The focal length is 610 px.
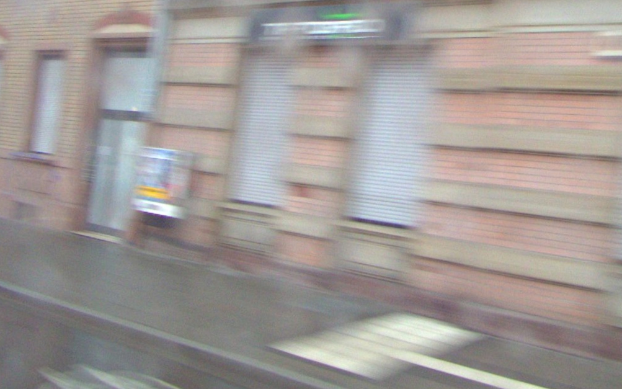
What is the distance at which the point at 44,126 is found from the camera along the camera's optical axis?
13.4 meters

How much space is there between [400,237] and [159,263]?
3.99m

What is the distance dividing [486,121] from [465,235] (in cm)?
135

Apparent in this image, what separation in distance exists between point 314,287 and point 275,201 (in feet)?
5.58

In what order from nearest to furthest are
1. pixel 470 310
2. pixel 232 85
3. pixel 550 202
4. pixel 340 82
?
1. pixel 550 202
2. pixel 470 310
3. pixel 340 82
4. pixel 232 85

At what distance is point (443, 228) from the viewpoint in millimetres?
7419

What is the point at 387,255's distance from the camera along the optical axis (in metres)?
8.01

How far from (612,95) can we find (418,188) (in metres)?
2.75

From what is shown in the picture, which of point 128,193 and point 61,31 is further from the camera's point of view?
point 61,31

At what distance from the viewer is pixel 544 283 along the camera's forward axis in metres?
6.42

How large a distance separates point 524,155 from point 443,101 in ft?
4.40

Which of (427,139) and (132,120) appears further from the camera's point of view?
(132,120)

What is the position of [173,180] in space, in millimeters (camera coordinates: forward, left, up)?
(10032, 2078, 212)

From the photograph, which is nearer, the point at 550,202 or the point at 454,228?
the point at 550,202

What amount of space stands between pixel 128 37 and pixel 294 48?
12.5 feet

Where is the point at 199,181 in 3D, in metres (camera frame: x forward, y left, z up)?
(10.17, 1.72, 0.20)

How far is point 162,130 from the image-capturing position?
1084cm

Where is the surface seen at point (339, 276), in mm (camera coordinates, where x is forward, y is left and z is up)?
(8406, -402, -1078)

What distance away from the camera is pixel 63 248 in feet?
33.5

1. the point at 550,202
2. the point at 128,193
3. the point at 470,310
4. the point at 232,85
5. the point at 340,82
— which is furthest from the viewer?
the point at 128,193

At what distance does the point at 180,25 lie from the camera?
10.7 m

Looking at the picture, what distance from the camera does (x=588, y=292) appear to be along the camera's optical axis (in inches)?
241

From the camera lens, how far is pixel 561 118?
644 cm
